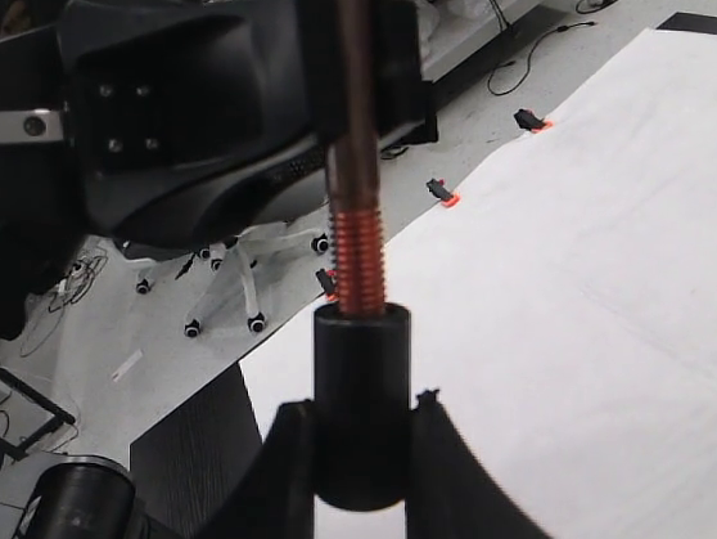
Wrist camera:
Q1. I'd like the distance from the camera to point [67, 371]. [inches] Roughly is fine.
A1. Around 117 in

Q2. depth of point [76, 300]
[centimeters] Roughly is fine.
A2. Around 360 cm

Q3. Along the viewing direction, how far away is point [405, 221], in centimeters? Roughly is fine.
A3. Around 215 cm

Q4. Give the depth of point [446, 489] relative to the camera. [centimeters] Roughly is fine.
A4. Around 9 cm

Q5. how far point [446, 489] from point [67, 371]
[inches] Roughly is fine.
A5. Around 127 in

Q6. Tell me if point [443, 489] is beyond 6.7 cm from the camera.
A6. Yes

